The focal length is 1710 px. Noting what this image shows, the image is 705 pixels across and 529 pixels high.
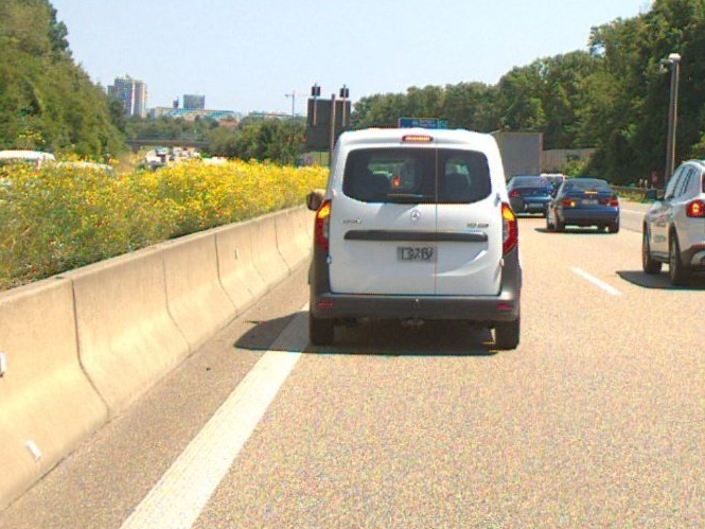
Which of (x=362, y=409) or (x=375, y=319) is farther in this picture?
(x=375, y=319)

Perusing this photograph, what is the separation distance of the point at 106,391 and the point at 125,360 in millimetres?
1139

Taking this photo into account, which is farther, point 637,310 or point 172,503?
point 637,310

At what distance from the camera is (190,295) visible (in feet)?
48.4

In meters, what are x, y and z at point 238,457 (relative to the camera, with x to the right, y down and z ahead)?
(-0.60, 0.96, 9.08)

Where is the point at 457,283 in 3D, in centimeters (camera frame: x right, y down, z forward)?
(83, 14, 1357)

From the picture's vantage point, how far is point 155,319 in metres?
12.8

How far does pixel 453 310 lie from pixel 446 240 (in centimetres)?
53

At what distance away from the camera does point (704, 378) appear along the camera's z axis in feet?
41.3

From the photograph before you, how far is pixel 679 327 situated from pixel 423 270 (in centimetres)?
427

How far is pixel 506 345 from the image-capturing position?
14.1 meters

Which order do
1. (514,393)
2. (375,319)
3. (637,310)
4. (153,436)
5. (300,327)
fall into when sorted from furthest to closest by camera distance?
(637,310), (300,327), (375,319), (514,393), (153,436)

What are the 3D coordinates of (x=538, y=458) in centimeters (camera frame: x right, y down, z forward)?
(98, 98, 905)

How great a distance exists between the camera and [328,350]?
14192 millimetres

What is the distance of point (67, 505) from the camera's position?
7.83 m

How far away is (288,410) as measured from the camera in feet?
35.3

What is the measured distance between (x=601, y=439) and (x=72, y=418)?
2.95 meters

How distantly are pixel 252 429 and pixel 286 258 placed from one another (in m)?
14.1

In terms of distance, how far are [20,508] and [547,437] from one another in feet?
10.9

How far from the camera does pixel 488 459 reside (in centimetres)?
907

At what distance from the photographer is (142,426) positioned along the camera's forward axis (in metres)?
10.1

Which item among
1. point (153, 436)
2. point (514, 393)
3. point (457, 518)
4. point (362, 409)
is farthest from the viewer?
point (514, 393)

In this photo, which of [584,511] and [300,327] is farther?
[300,327]
